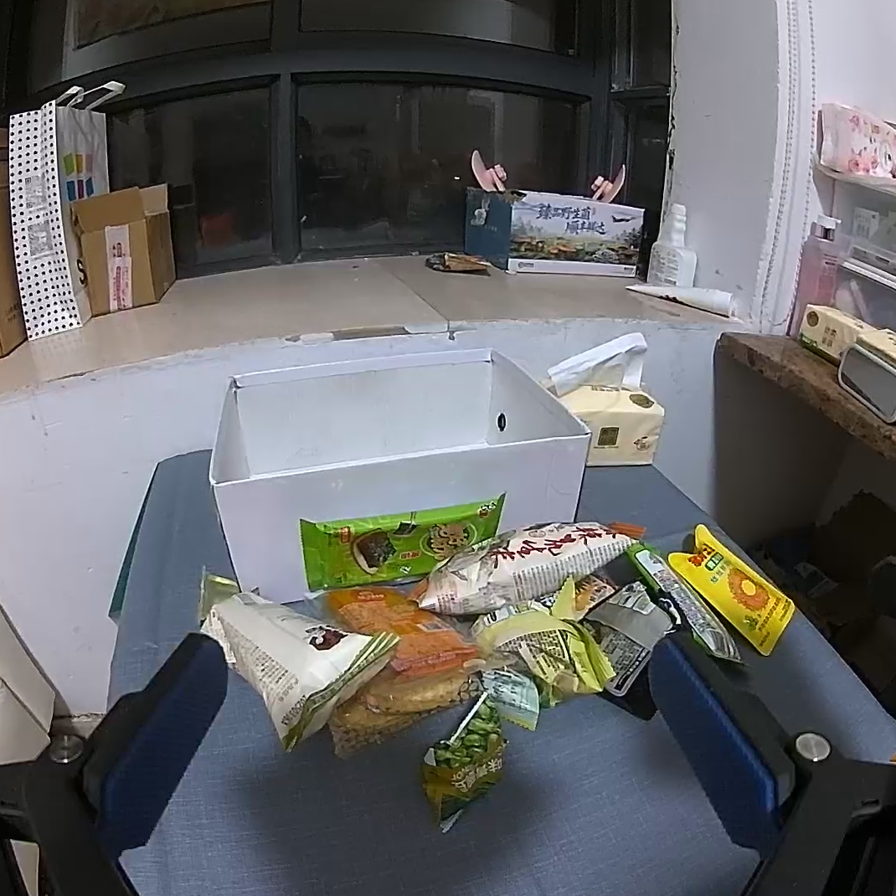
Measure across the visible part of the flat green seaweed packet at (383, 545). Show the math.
Physical size: about 14.5 cm
Opposite edges: (303, 556), (494, 532)
Apparent size = sqrt((494 - 303)^2 + (556 - 532)^2) = 193 px
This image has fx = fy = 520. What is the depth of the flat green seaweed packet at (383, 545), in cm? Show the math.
Depth = focal length * physical size / apparent size = 520 * 14.5 / 193 = 39.1 cm
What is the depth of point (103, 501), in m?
0.57
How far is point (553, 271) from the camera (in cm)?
91.5
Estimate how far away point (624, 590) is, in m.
0.35
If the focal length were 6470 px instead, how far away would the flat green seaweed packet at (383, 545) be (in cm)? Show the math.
Depth = focal length * physical size / apparent size = 6470 * 14.5 / 193 = 486.1 cm
